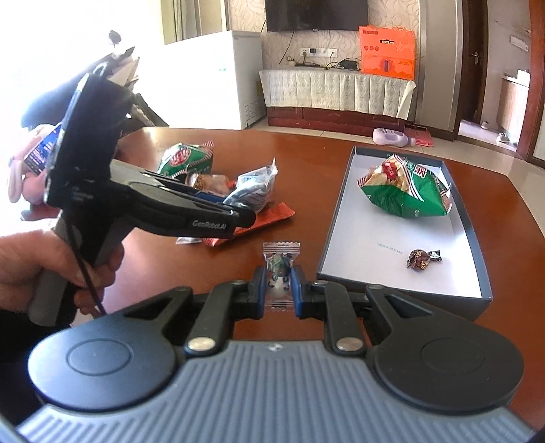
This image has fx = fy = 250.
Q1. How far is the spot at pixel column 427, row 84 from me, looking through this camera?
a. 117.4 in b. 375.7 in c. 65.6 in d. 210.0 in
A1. c

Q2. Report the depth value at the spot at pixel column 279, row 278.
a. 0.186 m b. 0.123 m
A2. b

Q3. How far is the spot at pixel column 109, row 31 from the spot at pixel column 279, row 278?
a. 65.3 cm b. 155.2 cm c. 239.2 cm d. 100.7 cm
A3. b

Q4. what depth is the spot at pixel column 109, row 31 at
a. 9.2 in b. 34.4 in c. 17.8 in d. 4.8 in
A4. b

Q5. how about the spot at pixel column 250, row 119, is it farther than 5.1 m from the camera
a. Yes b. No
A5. b

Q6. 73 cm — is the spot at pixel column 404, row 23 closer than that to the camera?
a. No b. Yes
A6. a

